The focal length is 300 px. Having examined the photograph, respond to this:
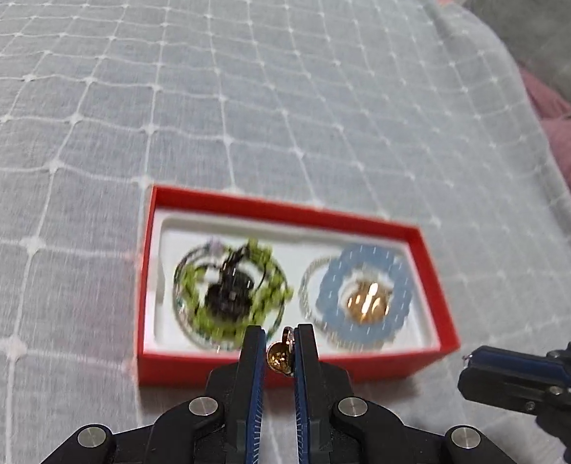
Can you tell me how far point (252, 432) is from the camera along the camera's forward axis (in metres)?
0.068

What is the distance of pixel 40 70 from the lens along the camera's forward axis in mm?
220

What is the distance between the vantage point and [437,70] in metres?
0.510

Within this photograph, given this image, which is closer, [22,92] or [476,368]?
[476,368]

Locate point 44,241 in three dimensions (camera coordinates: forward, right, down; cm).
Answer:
(14.6, -11.8, 0.4)

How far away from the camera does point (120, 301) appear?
146 mm

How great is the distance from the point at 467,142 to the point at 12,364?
0.512 meters

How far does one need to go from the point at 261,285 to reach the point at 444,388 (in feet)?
0.405

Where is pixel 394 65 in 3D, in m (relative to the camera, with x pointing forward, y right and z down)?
(0.482, 0.167, -0.254)

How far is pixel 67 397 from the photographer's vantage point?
10.9 cm

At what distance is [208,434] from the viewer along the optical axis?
0.224 ft

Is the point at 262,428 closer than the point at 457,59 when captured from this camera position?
Yes

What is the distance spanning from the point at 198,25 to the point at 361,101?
21.1cm

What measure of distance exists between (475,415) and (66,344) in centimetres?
21.8

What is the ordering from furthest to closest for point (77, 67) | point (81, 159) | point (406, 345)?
point (77, 67) → point (81, 159) → point (406, 345)

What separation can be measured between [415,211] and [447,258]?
0.155ft

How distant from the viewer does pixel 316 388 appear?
81 millimetres

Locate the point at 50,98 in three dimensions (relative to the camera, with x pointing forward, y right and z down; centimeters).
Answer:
(20.6, -17.3, -9.9)

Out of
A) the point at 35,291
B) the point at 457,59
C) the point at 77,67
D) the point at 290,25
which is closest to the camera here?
the point at 35,291

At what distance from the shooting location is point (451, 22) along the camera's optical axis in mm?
546

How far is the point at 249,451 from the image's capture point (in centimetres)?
6.3

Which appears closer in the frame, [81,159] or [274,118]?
[81,159]
